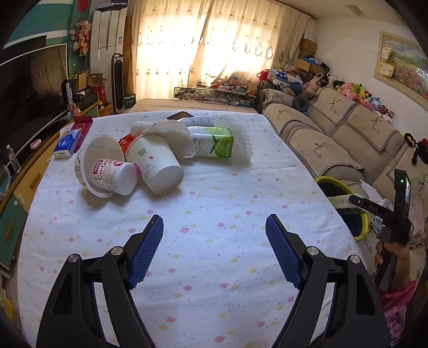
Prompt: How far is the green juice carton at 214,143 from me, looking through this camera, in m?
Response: Its depth is about 0.296 meters.

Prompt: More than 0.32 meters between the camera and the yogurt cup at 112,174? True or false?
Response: false

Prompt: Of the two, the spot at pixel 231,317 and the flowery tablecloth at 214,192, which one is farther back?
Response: Probably the flowery tablecloth at 214,192.

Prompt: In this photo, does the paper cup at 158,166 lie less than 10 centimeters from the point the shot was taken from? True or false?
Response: false

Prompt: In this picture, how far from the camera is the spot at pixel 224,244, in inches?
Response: The camera is 7.8 inches from the spot at pixel 224,244.

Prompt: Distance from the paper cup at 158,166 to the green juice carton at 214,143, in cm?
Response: My estimate is 12.2 centimeters.

